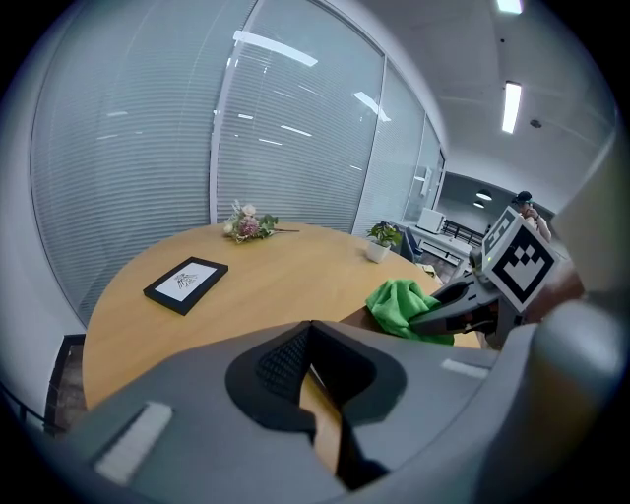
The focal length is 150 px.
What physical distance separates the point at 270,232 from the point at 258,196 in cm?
30.1

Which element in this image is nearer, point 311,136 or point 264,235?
point 264,235

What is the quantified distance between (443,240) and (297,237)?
166.5 centimetres

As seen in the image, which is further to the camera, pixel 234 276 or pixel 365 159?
pixel 365 159

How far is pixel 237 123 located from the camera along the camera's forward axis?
0.519 meters

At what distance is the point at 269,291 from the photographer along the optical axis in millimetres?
289

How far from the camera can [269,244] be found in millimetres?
503

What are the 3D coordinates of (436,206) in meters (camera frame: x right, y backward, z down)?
(3.174, -3.065, -1.121)

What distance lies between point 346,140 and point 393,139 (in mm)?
691

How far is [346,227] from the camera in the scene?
126.8 centimetres

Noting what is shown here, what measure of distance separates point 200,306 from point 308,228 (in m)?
0.621

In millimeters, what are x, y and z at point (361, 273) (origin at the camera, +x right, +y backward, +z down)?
(148, -428, 69)

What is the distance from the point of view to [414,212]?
2.175 metres

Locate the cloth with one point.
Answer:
(401, 305)

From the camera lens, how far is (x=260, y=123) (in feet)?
1.885

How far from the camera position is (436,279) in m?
0.920

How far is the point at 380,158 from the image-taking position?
3.811ft

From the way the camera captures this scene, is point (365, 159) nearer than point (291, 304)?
No
